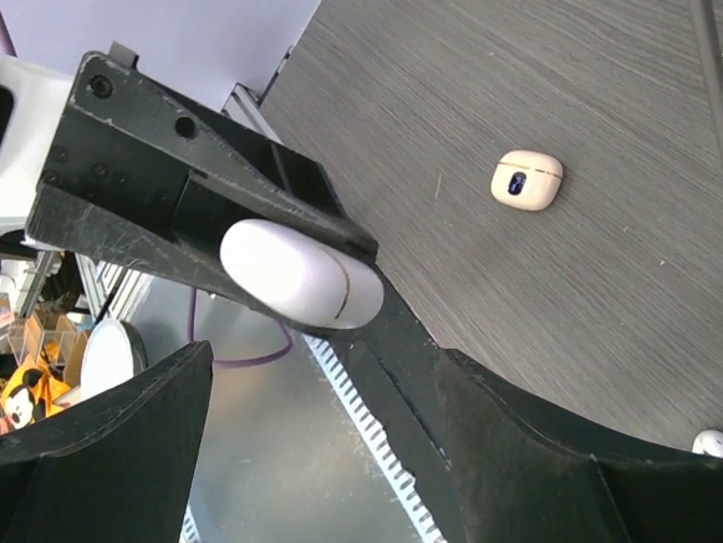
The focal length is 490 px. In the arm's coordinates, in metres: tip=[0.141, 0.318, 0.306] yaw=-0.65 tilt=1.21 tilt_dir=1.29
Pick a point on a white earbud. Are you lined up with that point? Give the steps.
White earbud: at (706, 445)
Going straight down, the gripper lands at: (596, 376)
Gap right in the picture ≈ 0.061 m
Gap up in the picture ≈ -0.044 m
Picture right, in the arm's axes = (cos(yaw), sin(yaw)) = (cos(-0.65), sin(-0.65)) = (0.796, -0.605)
Picture up, in the arm's axes = (-sin(yaw), cos(yaw)) = (0.605, 0.796)
Move = gap right × picture right + gap up × picture up = 0.061 × (0.796, -0.605) + (-0.044) × (0.605, 0.796) = (0.022, -0.072) m
Target = tip + move = (0.141, 0.318) + (0.022, -0.072) = (0.163, 0.246) m
Distance to move = √(0.022² + (-0.072)²) = 0.075 m
Lined up (within 0.02 m)? 0.075 ≥ 0.02, so no
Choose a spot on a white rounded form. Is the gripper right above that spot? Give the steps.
White rounded form: at (310, 283)
Going straight down, the gripper lands at: (596, 376)
Gap right in the picture ≈ 0.004 m
Gap up in the picture ≈ 0.021 m
Picture right, in the arm's axes = (cos(yaw), sin(yaw)) = (cos(-0.65), sin(-0.65)) = (0.796, -0.605)
Picture up, in the arm's axes = (-sin(yaw), cos(yaw)) = (0.605, 0.796)
Move = gap right × picture right + gap up × picture up = 0.004 × (0.796, -0.605) + 0.021 × (0.605, 0.796) = (0.016, 0.014) m
Target = tip + move = (0.141, 0.318) + (0.016, 0.014) = (0.157, 0.332) m
Distance to move = √(0.016² + 0.014²) = 0.021 m
Lined up (within 0.02 m)? 0.021 ≥ 0.02, so no
